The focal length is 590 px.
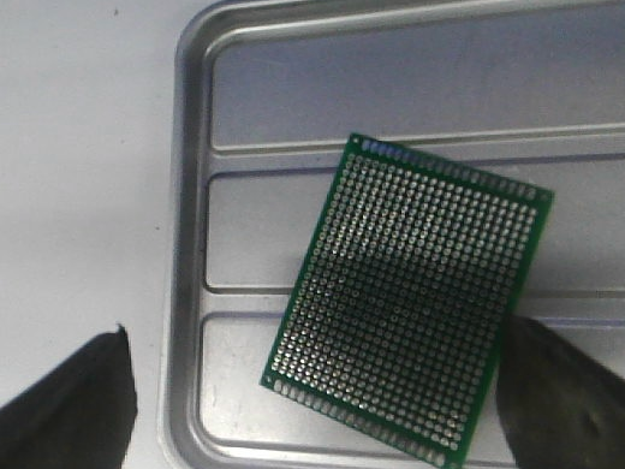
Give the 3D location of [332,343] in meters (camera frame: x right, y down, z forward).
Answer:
(0.006, 0.031, 0.173)

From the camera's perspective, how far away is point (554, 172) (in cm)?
16.8

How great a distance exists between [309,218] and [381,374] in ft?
0.167

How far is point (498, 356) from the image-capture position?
16.2 centimetres

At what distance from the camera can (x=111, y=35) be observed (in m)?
0.212

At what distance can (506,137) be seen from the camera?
17.3cm

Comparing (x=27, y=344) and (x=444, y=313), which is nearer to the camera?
(x=444, y=313)

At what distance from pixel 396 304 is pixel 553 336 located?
0.221 feet

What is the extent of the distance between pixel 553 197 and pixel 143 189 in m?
0.130

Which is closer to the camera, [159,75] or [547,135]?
[547,135]

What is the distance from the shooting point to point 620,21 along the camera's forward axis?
0.169m

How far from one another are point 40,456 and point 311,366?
10.0 cm

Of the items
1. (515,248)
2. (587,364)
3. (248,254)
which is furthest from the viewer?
(248,254)

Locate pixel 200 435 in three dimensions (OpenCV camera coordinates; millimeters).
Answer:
(-34, 61, 184)

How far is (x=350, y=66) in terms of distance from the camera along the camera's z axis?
18.6 centimetres

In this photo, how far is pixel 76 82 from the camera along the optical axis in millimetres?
213

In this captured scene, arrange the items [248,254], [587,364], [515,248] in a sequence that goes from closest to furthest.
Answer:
[587,364], [515,248], [248,254]

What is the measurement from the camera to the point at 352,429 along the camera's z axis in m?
0.172

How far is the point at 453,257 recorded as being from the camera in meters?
0.168

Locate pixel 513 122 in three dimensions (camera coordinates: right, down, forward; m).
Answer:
(0.059, -0.033, 0.173)

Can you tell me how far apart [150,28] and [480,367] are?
0.157 metres

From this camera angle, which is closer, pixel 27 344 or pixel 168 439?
pixel 168 439

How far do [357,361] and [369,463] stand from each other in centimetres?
2.8
